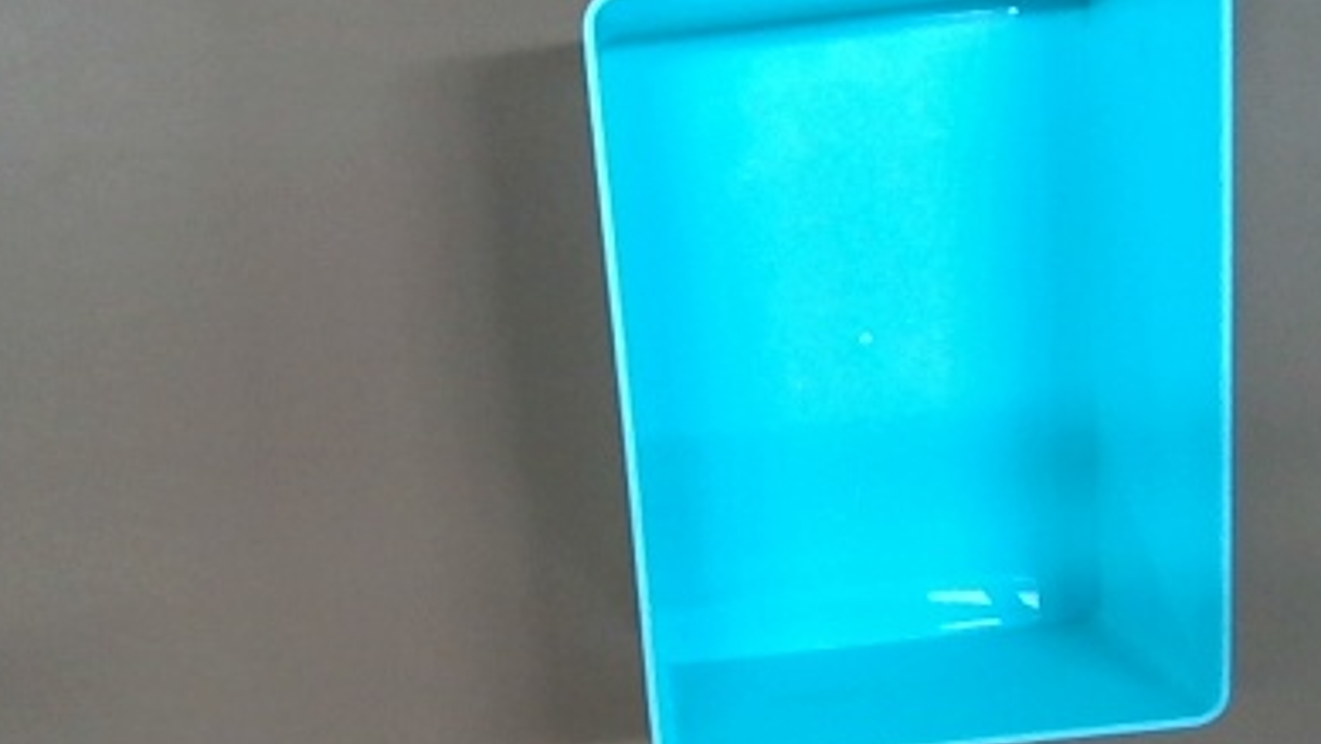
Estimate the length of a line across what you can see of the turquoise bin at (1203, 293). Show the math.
True size ≈ 25.5 cm
Edge pixels: (618, 382), (1230, 322)
Size in the image = sqrt((1230 - 618)^2 + (382 - 322)^2) = 615 px
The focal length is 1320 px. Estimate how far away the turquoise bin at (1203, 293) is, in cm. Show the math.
Depth = focal length * true size / size in the image = 1320 * 25.5 / 615 = 54.7 cm
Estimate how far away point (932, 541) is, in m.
0.632
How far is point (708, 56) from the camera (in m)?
0.587
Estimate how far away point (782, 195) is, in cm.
59.9
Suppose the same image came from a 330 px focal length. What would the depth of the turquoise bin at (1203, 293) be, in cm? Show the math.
Depth = focal length * true size / size in the image = 330 * 25.5 / 615 = 13.7 cm
